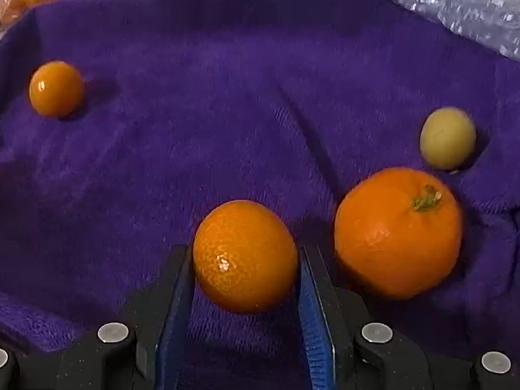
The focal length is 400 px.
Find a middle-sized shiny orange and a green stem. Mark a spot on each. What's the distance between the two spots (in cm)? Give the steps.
Middle-sized shiny orange: pixel (245, 254), depth ~ 10.8 cm
Green stem: pixel (428, 200), depth ~ 10.9 cm
Difference across the image ~ 5.6 cm
Depth difference = 10.9 - 10.8 = 0.1 cm
Total distance = sqrt(difference across the image**2 + depth difference**2) = sqrt(5.6**2 + 0.1**2) = 5.6 cm
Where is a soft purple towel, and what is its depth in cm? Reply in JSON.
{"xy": [237, 77], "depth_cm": 21.4}
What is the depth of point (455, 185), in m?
0.144
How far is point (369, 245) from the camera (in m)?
0.113
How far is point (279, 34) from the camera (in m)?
0.226
